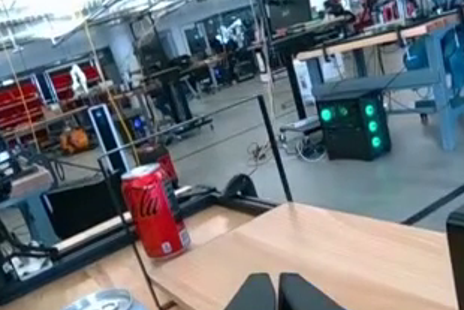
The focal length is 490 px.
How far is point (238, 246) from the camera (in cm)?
51.9
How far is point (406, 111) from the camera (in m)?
3.83
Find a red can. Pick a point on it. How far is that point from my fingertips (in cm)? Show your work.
Where the fingertips would meet: at (274, 299), depth ≈ 10.9 cm
Red can: at (153, 207), depth ≈ 63.3 cm
Ahead = object depth - fingertip depth = 63.3 - 10.9 = 52.4 cm
Right of the fingertips ≈ -10.6 cm
Down from the fingertips ≈ -3.0 cm
Straight-line distance = √(ahead² + right² + down²) = √(52.4² + (-10.6)² + (-3.0)²) = 53.5 cm
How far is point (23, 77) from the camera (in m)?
4.14
